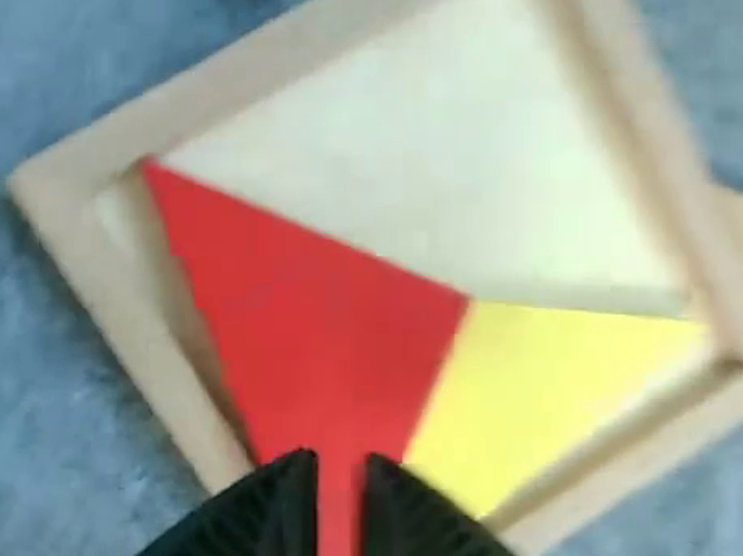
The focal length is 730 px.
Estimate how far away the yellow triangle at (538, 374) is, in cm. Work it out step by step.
Physical size ≈ 3.8 cm
Opposite edges: (486, 303), (586, 439)
Size in the image = √((586 - 486)² + (439 - 303)²) = 169 px
Distance = focal length × physical size / size in the image = 730 × 3.8 / 169 = 16.4 cm
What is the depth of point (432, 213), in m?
0.15
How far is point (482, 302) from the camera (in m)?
0.15
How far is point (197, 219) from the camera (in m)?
0.14
